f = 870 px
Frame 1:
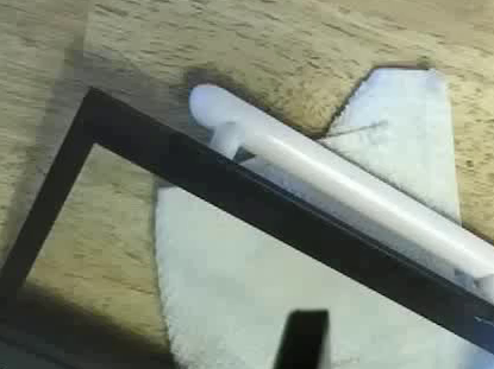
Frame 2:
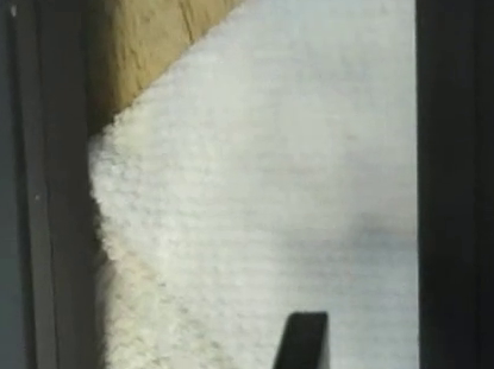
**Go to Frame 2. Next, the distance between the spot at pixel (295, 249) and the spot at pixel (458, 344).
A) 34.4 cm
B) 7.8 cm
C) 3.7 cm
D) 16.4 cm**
B) 7.8 cm

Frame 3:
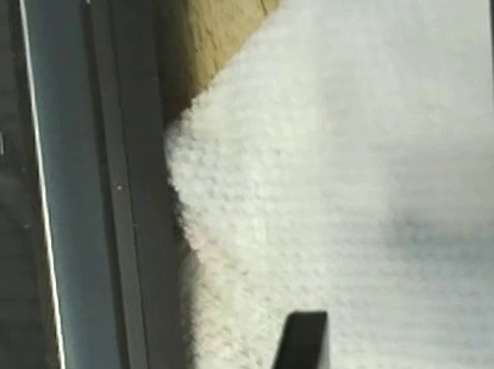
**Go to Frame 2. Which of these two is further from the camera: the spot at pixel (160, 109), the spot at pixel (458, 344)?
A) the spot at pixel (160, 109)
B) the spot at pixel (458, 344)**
A) the spot at pixel (160, 109)

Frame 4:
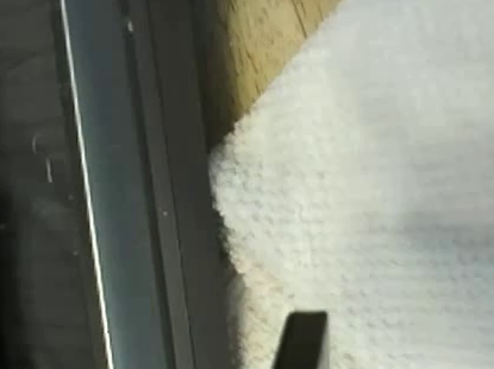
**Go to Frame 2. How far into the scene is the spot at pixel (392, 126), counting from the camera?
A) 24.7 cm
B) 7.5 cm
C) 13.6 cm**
A) 24.7 cm

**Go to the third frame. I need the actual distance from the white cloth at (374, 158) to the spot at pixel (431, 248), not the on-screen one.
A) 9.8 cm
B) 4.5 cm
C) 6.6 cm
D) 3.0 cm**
D) 3.0 cm

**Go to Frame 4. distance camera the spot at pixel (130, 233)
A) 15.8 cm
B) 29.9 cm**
B) 29.9 cm

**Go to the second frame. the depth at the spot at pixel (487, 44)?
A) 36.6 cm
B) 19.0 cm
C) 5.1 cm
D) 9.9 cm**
B) 19.0 cm

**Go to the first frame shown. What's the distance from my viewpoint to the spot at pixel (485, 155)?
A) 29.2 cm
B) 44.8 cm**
B) 44.8 cm

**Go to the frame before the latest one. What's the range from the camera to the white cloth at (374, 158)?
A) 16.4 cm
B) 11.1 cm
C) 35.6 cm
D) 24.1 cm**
D) 24.1 cm

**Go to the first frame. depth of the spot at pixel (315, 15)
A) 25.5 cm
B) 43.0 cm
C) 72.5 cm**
B) 43.0 cm

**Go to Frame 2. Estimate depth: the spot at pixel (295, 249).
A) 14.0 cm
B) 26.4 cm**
B) 26.4 cm

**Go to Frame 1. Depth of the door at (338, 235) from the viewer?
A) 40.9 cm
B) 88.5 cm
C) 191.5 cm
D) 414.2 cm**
A) 40.9 cm

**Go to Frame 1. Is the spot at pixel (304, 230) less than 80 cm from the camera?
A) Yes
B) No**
A) Yes

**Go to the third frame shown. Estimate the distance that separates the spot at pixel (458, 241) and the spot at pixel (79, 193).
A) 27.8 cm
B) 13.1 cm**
B) 13.1 cm

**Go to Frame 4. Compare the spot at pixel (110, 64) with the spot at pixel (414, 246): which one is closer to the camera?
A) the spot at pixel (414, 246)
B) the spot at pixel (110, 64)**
A) the spot at pixel (414, 246)

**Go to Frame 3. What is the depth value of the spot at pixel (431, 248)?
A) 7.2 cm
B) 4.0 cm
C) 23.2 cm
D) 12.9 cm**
C) 23.2 cm

